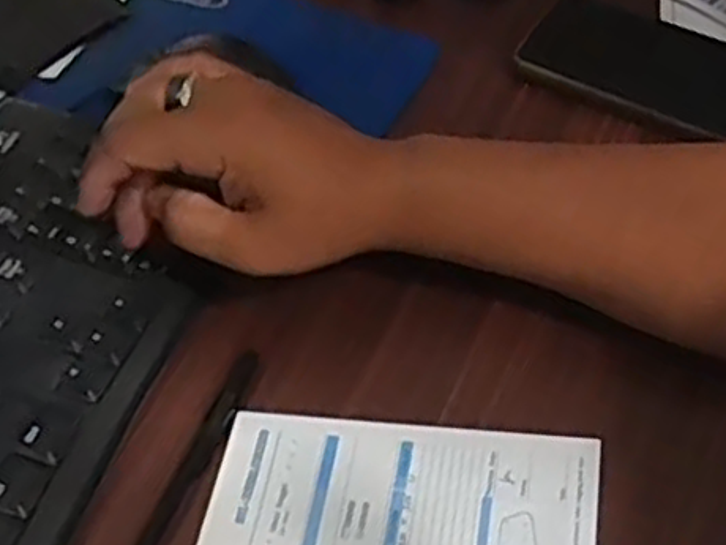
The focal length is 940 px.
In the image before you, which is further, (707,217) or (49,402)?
(49,402)

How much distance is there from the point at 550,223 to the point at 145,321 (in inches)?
7.53

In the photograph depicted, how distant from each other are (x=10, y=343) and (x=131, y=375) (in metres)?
0.055

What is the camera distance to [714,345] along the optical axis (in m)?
0.406

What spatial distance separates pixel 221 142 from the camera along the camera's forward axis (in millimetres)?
415

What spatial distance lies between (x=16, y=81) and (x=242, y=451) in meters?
0.271

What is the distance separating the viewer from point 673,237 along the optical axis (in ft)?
1.277

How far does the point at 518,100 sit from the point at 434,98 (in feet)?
0.206

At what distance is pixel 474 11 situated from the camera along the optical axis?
60.3 cm

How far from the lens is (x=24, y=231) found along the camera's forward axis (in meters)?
0.490

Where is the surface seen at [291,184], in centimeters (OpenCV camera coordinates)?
(-2.9, -3.8, 42.3)

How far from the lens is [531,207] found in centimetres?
41.6

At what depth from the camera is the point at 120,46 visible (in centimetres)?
59.1

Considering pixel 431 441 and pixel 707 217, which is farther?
pixel 431 441

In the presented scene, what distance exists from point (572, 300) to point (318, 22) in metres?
0.267

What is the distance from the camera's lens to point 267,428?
43.7cm

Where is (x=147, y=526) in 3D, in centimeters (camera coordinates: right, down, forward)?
(-8.6, 10.6, 41.5)

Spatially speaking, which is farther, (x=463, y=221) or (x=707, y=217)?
(x=463, y=221)

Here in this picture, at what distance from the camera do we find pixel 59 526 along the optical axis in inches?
16.17

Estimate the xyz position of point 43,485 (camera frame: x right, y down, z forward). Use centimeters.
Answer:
(-12.7, 8.8, 41.9)

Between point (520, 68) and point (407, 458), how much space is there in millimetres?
248
